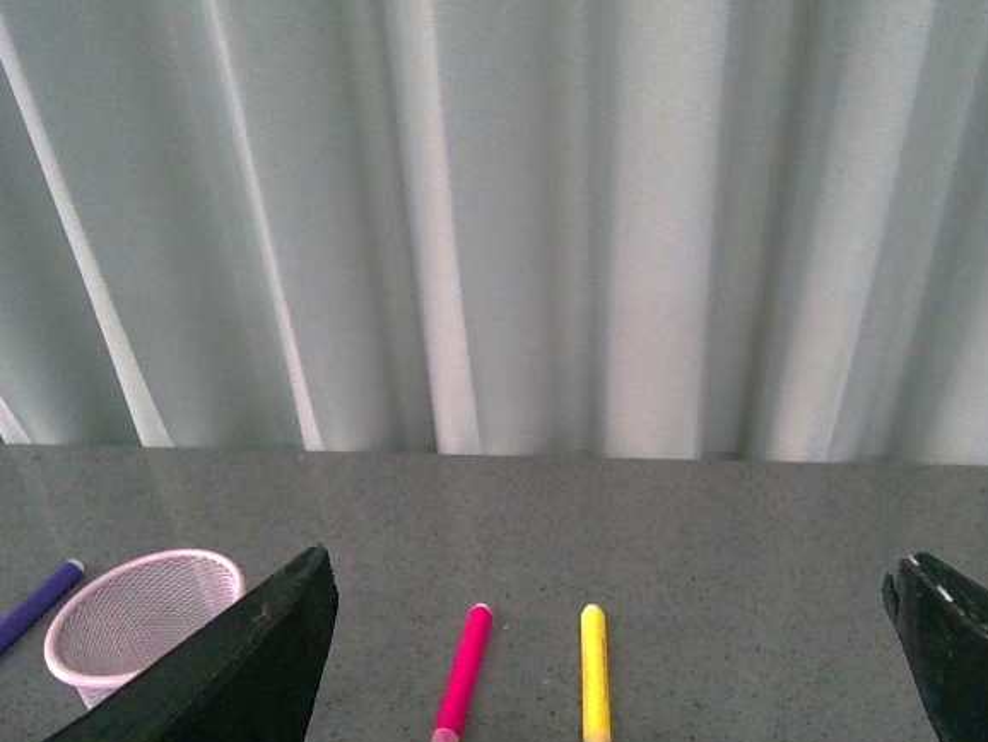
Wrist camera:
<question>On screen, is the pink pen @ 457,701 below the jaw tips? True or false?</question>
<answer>true</answer>
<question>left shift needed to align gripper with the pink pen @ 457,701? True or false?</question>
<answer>true</answer>
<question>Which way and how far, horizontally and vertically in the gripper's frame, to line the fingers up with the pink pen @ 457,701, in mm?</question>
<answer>61 millimeters to the left; 271 millimeters down</answer>
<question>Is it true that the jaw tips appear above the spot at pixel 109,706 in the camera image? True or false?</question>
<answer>true</answer>
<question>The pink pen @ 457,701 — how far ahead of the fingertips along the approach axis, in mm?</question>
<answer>about 184 millimeters</answer>
